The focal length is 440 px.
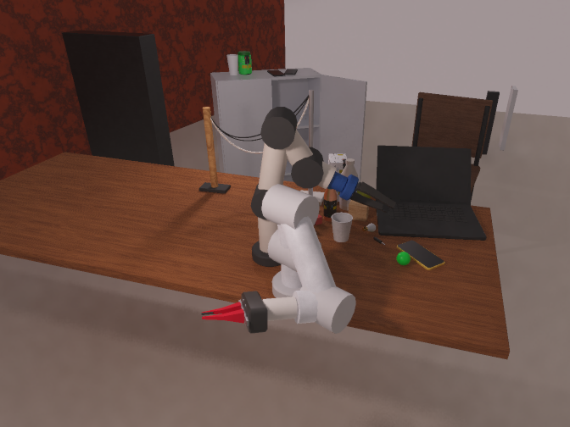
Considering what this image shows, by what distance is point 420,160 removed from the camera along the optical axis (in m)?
1.60

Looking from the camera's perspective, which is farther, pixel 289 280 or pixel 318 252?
pixel 289 280

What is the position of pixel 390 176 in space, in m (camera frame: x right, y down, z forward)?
(0.392, -0.137, 1.606)

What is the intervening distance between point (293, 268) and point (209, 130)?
751 millimetres

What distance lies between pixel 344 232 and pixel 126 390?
1119 mm

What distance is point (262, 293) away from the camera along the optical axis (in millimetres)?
1168

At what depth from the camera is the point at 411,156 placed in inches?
63.19

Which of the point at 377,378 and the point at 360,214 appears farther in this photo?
the point at 377,378

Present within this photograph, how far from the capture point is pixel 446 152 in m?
1.59

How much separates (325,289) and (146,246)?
2.209ft

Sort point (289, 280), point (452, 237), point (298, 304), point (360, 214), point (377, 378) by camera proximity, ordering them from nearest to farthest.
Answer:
point (298, 304) → point (289, 280) → point (452, 237) → point (360, 214) → point (377, 378)

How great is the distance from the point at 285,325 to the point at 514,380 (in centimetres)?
100.7

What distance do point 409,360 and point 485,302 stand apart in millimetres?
849

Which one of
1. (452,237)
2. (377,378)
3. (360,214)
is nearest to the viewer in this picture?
(452,237)

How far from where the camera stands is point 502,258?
249.7 centimetres

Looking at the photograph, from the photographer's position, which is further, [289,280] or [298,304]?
[289,280]

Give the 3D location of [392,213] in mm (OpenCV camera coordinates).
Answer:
(377, -1, 1516)

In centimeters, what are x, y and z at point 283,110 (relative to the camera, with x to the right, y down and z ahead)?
(-0.3, -26.2, 111.5)

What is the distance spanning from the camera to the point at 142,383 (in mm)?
1808

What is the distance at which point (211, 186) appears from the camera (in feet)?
5.67

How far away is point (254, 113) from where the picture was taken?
2.60 metres

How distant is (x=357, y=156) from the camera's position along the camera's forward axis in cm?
267.0

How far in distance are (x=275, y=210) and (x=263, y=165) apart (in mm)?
189
